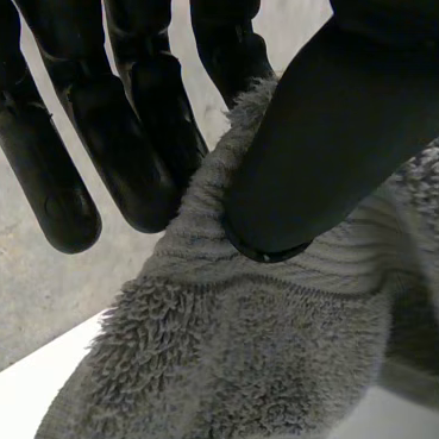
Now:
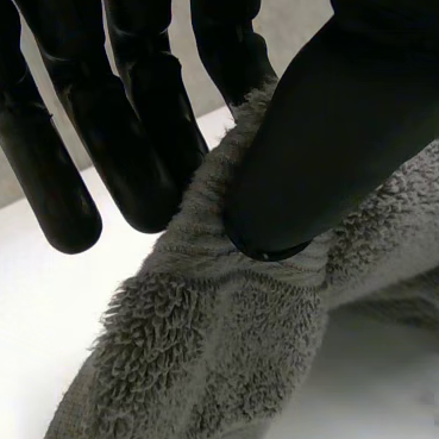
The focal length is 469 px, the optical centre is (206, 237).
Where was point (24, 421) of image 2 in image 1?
out of view
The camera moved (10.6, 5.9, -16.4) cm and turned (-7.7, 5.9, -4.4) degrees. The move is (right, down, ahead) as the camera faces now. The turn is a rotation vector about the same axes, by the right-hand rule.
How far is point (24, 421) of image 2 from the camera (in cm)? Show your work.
Match in image 1: out of view, so can't triangulate
Estimated depth ≈ 39.3 cm
